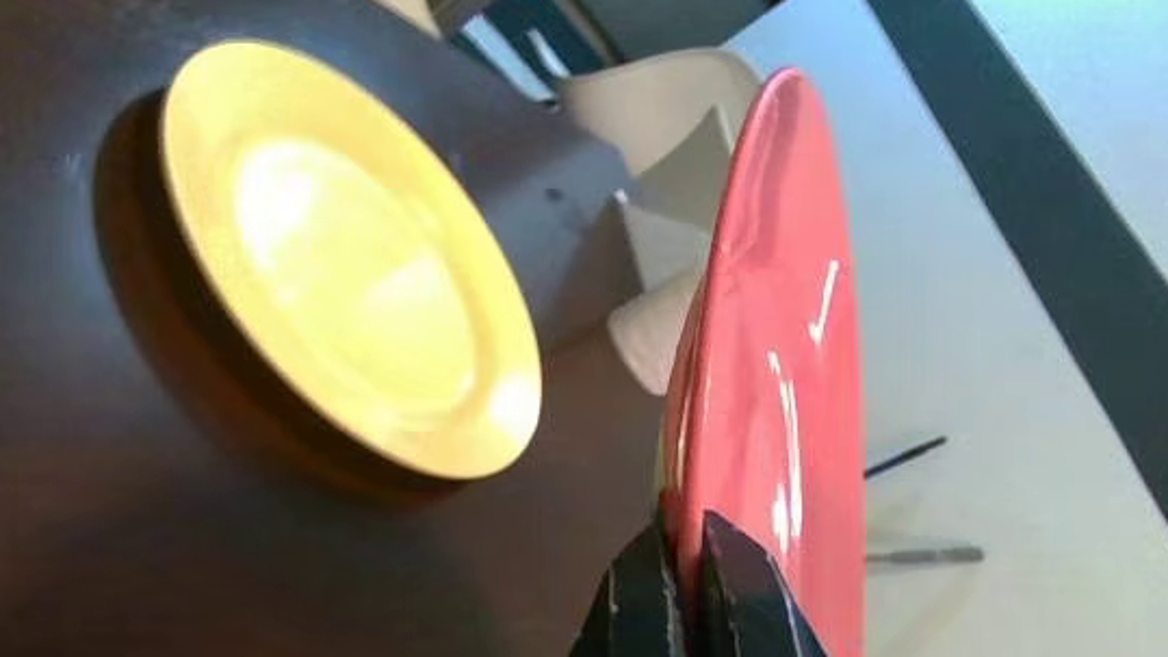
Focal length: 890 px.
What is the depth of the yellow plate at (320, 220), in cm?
35.9
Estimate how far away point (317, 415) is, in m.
0.327
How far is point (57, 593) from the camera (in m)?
0.222
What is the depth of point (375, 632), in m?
0.306
